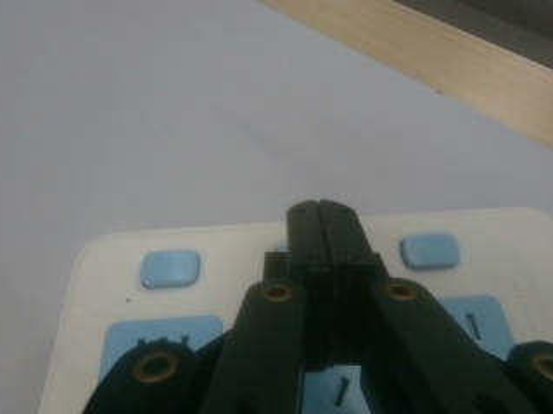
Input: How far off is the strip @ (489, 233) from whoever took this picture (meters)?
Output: 0.125 m
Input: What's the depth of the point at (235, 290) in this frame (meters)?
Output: 0.117 m
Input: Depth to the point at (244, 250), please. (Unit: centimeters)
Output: 12.4 cm
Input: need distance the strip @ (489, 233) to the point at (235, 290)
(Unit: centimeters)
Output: 8.7 cm
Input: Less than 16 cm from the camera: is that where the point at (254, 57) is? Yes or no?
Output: no
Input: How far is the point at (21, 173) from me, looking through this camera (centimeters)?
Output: 18.0 cm
